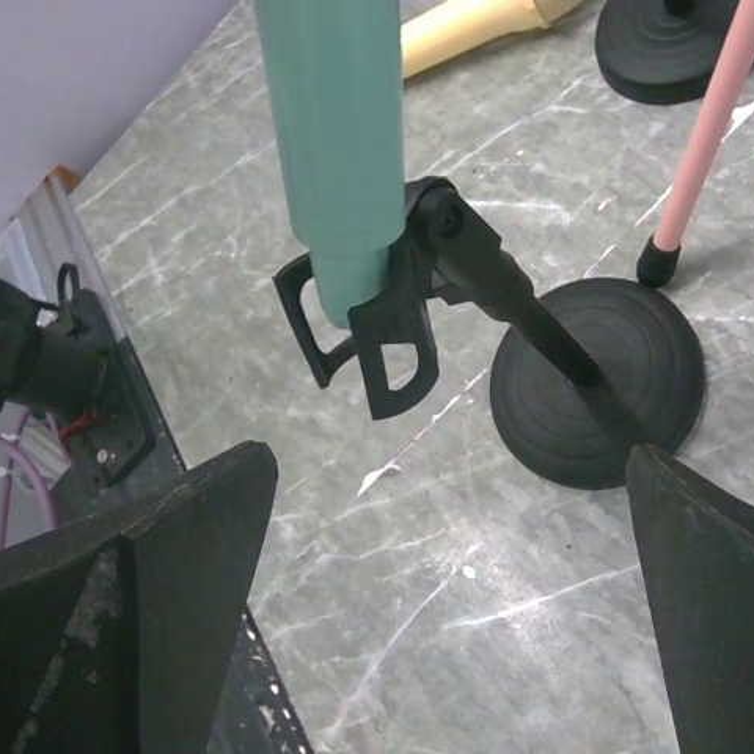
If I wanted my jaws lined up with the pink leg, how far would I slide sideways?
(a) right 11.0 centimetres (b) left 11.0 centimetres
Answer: a
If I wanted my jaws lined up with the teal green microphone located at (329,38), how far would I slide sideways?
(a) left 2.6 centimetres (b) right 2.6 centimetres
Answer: a
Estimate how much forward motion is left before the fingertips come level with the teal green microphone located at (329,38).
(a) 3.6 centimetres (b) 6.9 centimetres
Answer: b
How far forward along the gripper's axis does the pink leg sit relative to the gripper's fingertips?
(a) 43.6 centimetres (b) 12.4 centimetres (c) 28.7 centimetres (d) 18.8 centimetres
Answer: d
